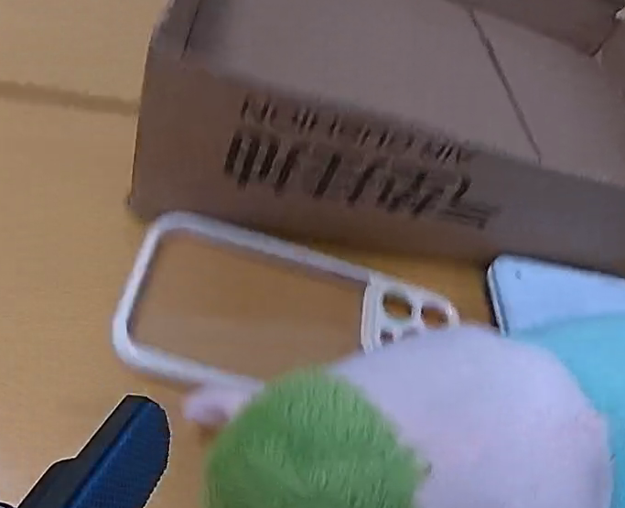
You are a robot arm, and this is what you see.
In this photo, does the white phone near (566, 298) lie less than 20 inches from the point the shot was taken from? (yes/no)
yes
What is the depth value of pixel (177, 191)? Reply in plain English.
About 9.1 inches from the camera.
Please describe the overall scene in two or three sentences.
An open cardboard box with dark printing on its side rests on a light brown wooden-looking surface. In front of it are a pale phone case with a clear or open back and a camera cutout, a light-coloured flat device, and a plush object in green, pale pink and turquoise. A dark gripper finger is visible at the lower left.
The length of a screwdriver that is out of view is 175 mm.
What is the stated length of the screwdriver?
The stated length of the screwdriver is 175 mm.
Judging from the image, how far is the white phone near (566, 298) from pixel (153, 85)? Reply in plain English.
Best guess: 8.7 inches.
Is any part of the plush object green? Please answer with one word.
Yes
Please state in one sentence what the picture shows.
The picture shows a multicoloured plush object, a pale phone case and a light-coloured flat device beside a cardboard box on a light brown surface.
